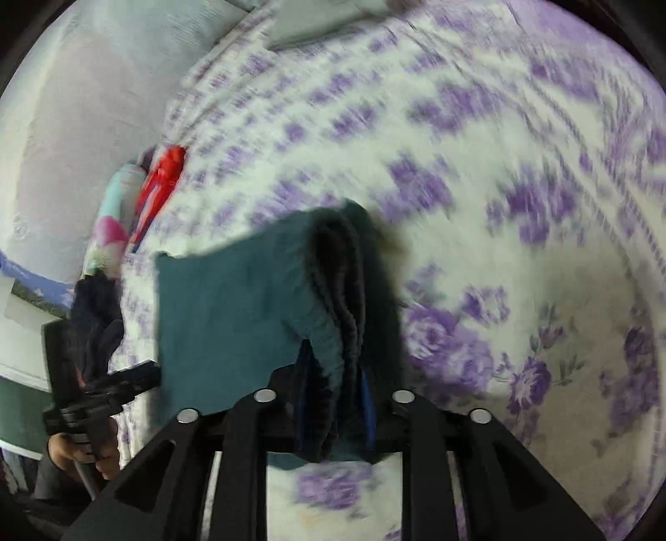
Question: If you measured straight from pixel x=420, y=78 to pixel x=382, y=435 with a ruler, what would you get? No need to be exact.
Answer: The actual distance between pixel x=420, y=78 and pixel x=382, y=435 is close to 254 mm.

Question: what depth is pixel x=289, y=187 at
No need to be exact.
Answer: The z-distance from the camera to pixel x=289, y=187 is 202 mm.

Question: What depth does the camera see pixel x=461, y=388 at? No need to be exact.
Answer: In this image, the depth of pixel x=461, y=388 is roughly 94 mm.

